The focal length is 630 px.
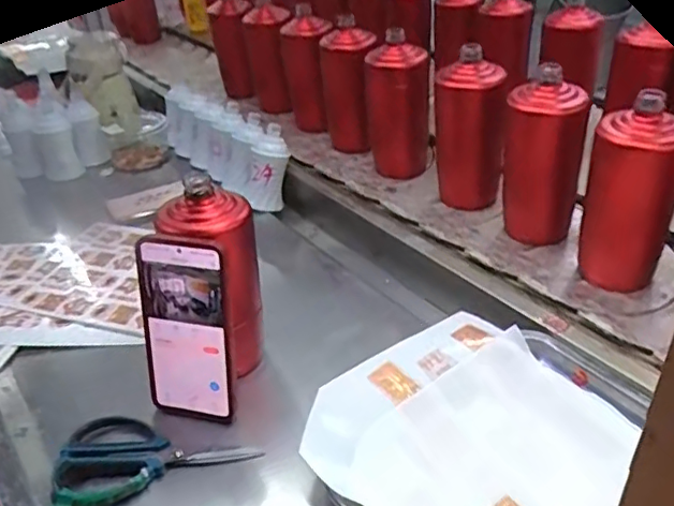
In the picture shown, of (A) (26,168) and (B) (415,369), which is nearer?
(B) (415,369)

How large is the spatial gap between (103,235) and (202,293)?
397mm

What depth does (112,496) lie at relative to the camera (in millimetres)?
487

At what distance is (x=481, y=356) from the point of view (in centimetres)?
57.4

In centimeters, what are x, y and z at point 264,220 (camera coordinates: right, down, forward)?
(-10.6, -4.8, 91.8)

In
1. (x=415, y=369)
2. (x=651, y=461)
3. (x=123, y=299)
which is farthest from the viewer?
(x=123, y=299)

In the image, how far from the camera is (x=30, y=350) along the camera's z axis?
64.7 centimetres

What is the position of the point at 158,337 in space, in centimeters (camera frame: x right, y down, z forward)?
(-15.7, 7.4, 55.0)

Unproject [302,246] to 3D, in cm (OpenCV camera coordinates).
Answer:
(-4.6, -0.9, 83.2)

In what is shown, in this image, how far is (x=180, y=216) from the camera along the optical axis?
54.8 centimetres

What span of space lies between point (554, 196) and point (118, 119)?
0.78 metres

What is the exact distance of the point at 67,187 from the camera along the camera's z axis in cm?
110.3

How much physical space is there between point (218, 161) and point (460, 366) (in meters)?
0.60

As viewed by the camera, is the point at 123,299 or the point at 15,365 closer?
the point at 15,365

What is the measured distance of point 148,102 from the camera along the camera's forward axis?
1391mm

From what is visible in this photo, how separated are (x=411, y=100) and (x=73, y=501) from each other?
26.07 inches

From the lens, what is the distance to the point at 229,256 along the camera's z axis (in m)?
0.52

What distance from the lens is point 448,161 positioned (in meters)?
0.84

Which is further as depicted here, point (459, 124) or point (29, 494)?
point (459, 124)

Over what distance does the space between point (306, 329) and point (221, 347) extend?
162 millimetres

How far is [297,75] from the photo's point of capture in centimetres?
110.9

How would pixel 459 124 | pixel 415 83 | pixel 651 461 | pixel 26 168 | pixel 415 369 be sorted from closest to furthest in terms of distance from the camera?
pixel 651 461, pixel 415 369, pixel 459 124, pixel 415 83, pixel 26 168

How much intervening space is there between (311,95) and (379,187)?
0.33m
